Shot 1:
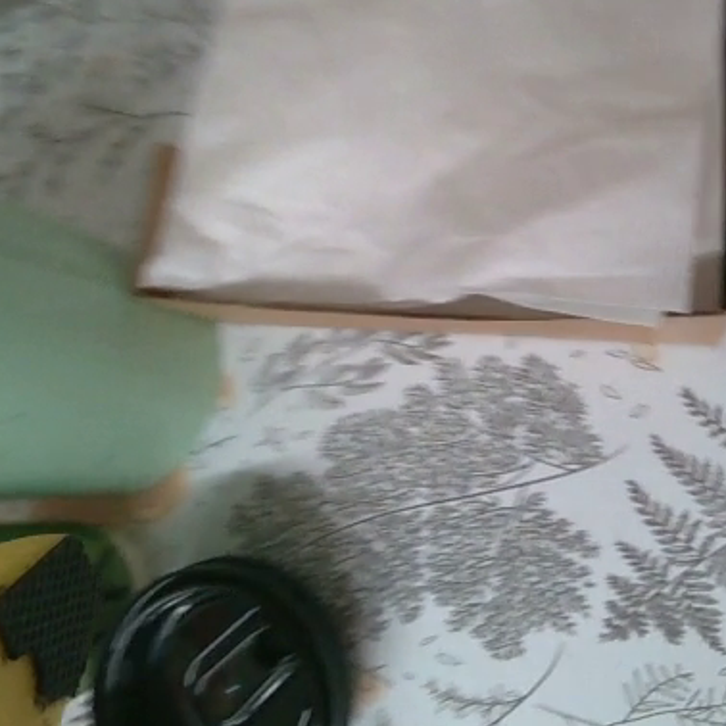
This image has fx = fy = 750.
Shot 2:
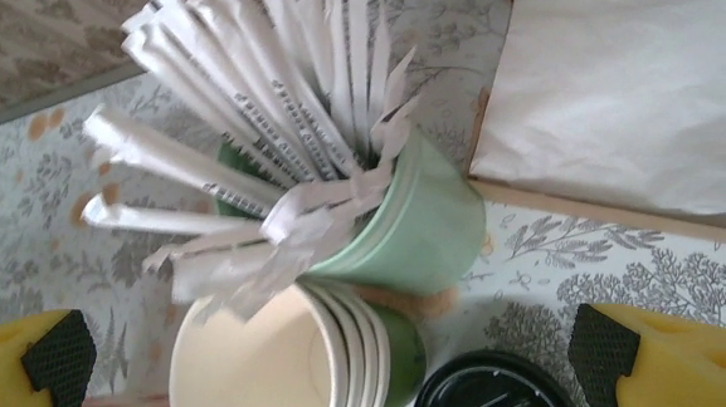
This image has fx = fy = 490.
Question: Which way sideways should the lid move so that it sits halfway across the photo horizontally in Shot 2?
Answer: Left

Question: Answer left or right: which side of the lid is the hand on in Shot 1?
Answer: Right

